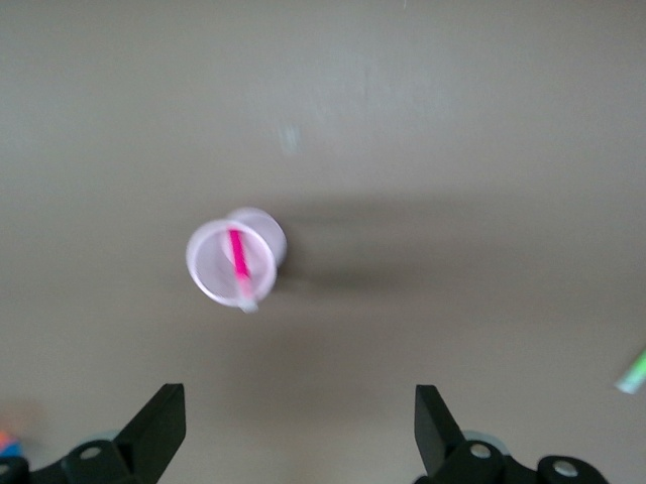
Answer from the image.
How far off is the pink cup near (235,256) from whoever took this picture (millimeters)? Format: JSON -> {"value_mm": 451}
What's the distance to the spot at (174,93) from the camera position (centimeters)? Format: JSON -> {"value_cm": 45.4}
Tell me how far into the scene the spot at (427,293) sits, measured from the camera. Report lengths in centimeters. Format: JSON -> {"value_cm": 50.3}
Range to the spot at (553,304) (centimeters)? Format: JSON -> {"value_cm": 49.6}
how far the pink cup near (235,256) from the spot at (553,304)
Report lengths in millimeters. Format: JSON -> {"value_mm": 402}
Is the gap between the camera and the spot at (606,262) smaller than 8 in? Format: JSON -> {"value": false}
